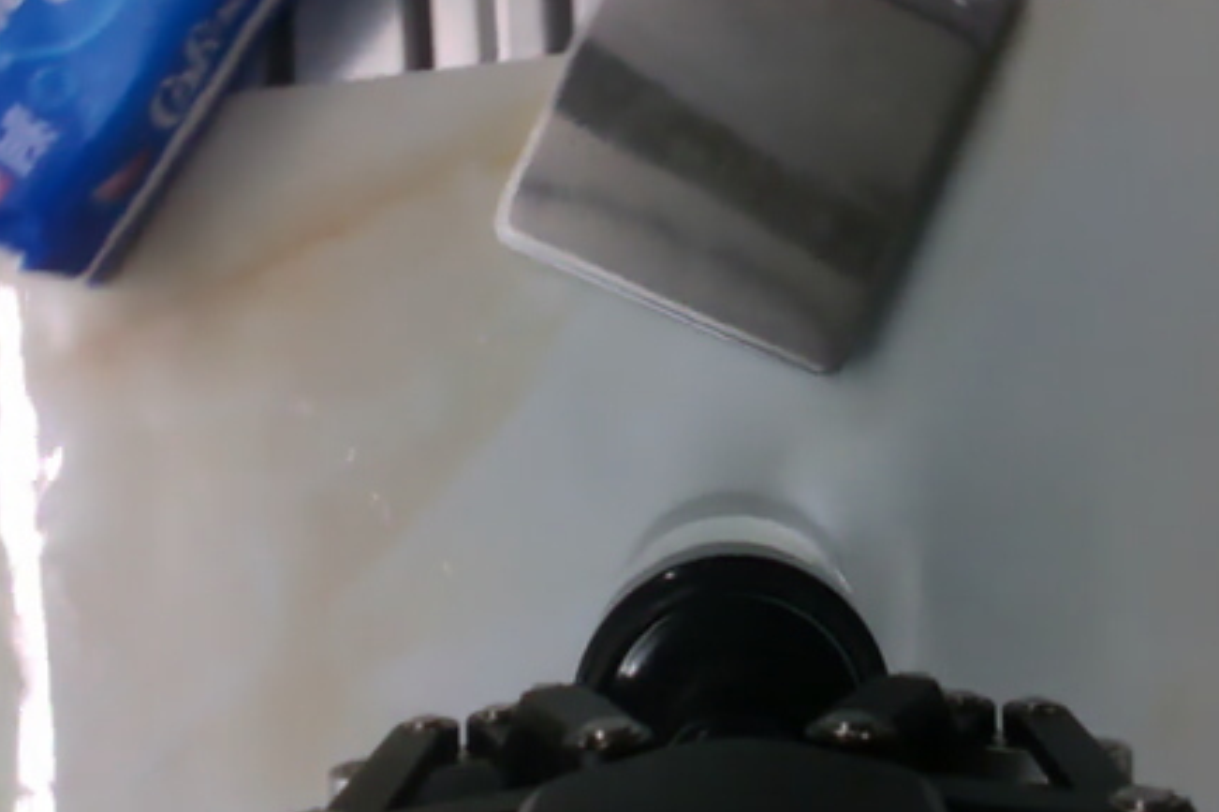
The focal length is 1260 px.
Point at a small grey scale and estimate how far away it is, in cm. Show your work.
Pixel: (748, 133)
Edges: (586, 25), (938, 182)
Span in the image = √((938 − 586)² + (182 − 25)²) = 385 px
Actual span ≈ 10.5 cm
Depth = focal length × actual span ÷ span in the image = 1260 × 10.5 ÷ 385 = 34.4 cm
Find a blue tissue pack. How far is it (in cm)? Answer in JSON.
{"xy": [35, 136], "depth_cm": 31.3}
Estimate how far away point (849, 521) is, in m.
0.36
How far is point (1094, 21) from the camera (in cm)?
35.9
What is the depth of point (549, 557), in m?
0.36
